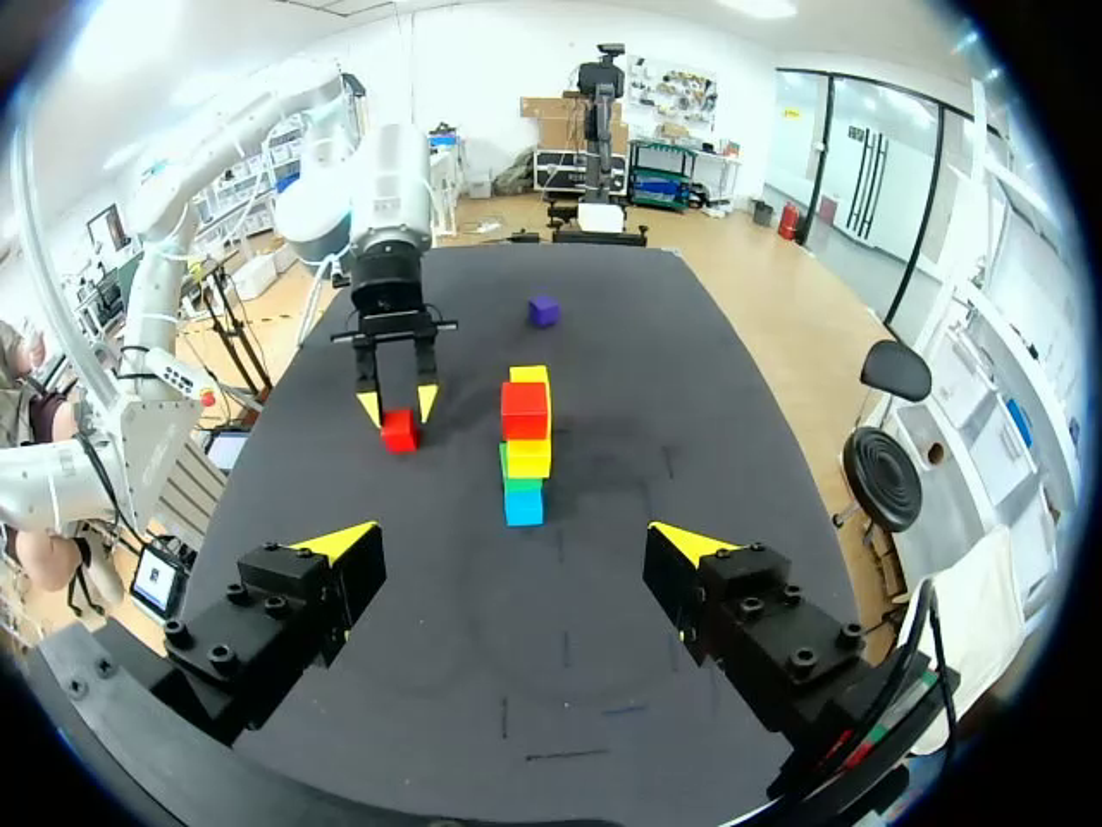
A gripper closing on the red cube near (522, 397) needs an opening of about 3.0 centimeters.
The actual distance between the yellow cube near (526, 455) and the red cube near (522, 397) is close to 4.2 centimeters.
